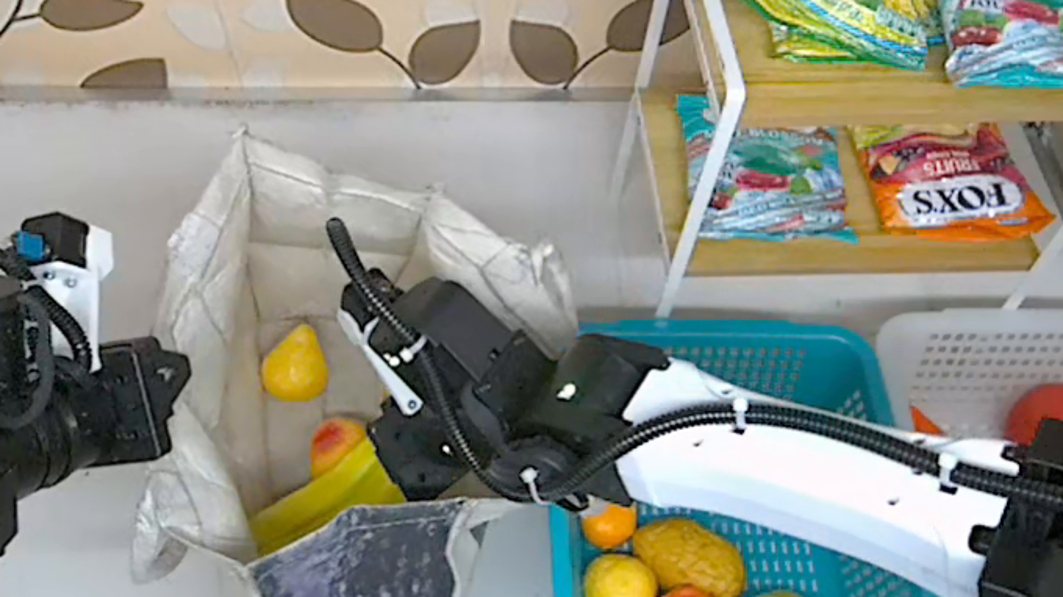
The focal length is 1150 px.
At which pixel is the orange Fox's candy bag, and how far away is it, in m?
(943, 185), 0.910 m
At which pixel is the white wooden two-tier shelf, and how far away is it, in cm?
(993, 94), 75.7 cm
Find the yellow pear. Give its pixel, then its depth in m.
(618, 588), 0.846 m
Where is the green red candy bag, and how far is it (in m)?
(774, 185), 0.901 m
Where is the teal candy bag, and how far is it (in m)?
(1027, 7), 0.767 m
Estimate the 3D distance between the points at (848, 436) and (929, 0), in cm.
40.2
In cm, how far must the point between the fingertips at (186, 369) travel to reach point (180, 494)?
8.6
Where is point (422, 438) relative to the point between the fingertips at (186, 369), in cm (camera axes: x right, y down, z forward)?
15.3, 4.3, -0.7
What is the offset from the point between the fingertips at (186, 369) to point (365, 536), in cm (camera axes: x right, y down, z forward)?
11.8, 9.3, -5.6
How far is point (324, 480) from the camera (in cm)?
86.4
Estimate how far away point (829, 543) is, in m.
0.531
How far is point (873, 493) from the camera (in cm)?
50.5
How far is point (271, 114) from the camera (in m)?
1.218
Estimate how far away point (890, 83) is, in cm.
77.6
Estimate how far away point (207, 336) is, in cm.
79.0
